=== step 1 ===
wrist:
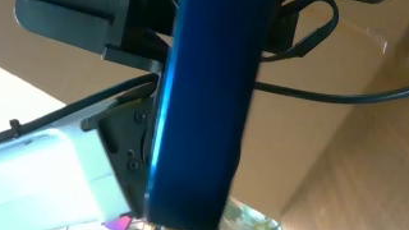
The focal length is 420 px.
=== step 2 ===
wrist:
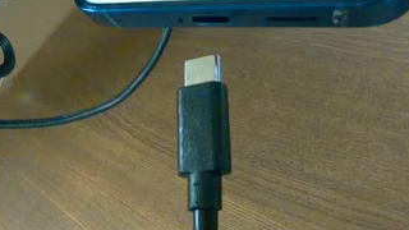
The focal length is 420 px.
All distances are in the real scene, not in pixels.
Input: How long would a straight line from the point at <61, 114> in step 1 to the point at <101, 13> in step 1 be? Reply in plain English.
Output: It comes to 2.5 in.
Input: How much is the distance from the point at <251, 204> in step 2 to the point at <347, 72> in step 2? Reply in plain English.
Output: About 6.0 in.
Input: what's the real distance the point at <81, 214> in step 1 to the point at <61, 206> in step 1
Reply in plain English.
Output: Roughly 0.4 in.
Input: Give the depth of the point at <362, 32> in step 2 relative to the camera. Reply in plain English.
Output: 16.1 in.
